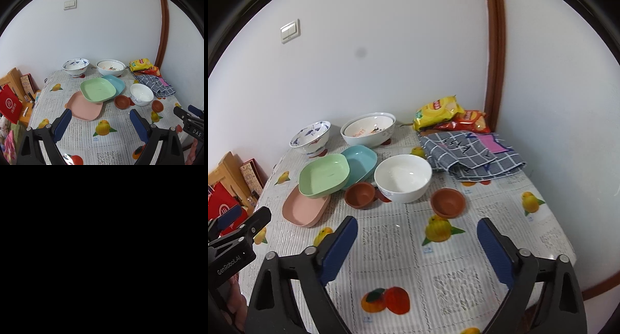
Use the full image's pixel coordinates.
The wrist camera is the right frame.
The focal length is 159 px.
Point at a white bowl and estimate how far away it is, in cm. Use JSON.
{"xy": [402, 177], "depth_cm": 38.0}
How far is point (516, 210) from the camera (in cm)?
31.3
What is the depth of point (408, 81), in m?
0.535
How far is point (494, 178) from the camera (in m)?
0.380
